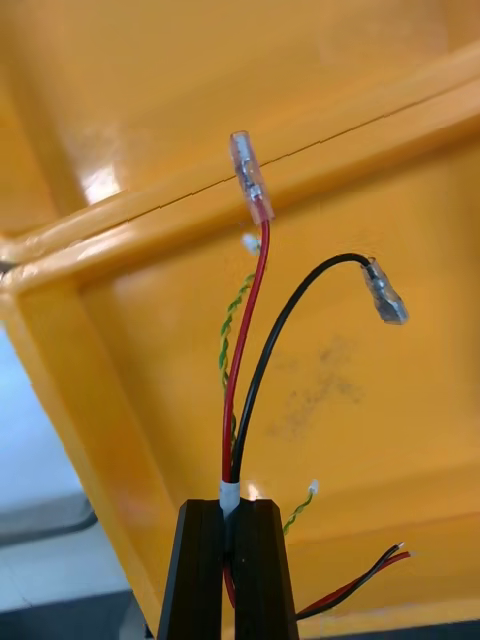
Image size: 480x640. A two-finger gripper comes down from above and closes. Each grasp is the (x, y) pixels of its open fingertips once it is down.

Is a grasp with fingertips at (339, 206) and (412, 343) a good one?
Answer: No

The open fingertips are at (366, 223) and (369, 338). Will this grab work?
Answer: Yes

